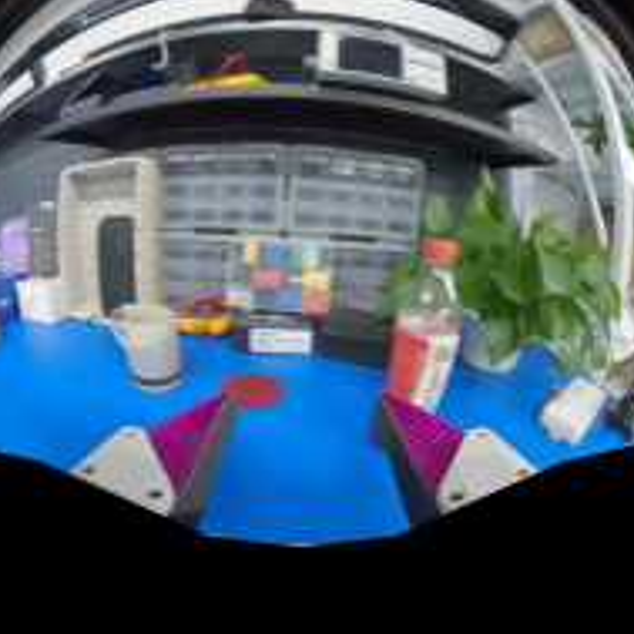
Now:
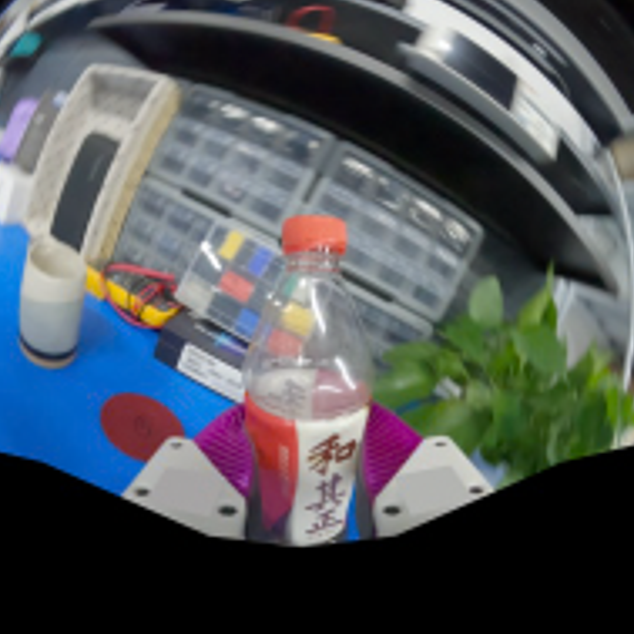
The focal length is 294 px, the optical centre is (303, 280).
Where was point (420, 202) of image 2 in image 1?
[367, 163]
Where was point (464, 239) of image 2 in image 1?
[410, 174]
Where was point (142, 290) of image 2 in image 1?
[201, 312]
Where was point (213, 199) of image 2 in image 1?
[219, 226]
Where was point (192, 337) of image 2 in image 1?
[252, 324]
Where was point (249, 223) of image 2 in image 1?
[254, 231]
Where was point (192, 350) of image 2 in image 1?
[258, 332]
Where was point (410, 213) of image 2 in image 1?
[363, 173]
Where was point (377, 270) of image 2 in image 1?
[356, 224]
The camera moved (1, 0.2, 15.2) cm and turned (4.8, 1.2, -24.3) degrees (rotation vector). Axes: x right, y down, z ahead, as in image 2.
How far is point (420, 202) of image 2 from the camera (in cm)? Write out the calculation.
Match in image 1: (367, 163)
Lens distortion: too large to triangulate
Estimated depth ≈ 42.3 cm
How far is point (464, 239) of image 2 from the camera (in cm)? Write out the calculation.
Match in image 1: (410, 174)
Lens distortion: too large to triangulate
Estimated depth ≈ 42.7 cm
